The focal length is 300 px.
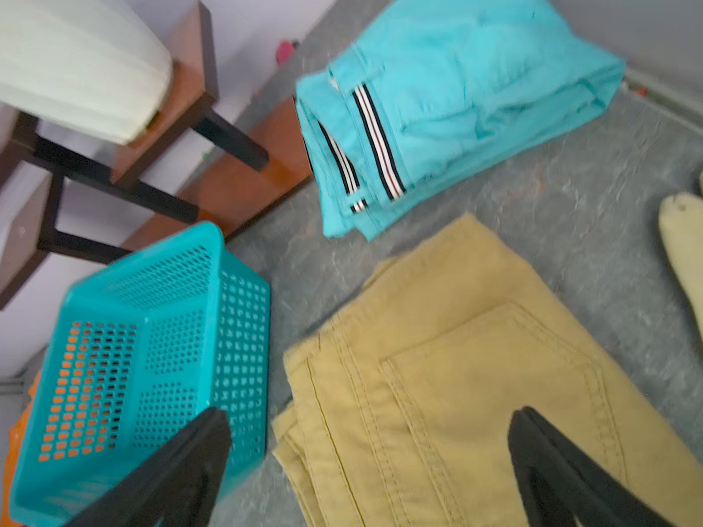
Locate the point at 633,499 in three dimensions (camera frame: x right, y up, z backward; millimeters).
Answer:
(59, -46, -61)

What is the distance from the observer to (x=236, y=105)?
0.53 meters

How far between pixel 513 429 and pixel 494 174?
23.8cm

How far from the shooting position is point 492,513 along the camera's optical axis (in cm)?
19.4

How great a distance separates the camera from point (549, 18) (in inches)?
9.99

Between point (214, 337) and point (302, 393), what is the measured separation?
90 mm

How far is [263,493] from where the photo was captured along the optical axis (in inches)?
12.38

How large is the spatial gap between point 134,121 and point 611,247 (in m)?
0.43

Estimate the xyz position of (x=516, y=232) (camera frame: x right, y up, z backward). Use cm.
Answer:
(14.3, 2.5, -25.6)

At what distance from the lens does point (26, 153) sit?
0.977ft

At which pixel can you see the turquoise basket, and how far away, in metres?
(137, 366), 0.476 metres

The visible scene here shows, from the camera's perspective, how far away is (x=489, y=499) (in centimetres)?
19.7

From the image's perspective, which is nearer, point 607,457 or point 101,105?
point 607,457

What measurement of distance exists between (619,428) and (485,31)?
31.3 centimetres

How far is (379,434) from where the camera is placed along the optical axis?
0.24m

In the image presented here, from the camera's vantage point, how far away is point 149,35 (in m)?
0.29

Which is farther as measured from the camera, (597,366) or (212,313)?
(212,313)

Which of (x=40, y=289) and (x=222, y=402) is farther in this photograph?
(x=40, y=289)
